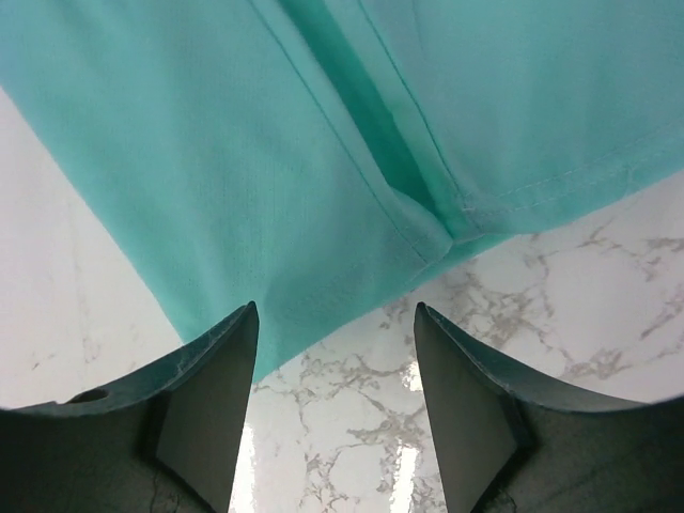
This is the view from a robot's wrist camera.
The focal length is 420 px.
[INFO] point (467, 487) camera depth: 9 cm
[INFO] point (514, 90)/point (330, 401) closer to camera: point (514, 90)
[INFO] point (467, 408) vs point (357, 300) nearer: point (467, 408)
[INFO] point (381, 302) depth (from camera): 17 cm
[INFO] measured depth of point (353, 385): 19 cm
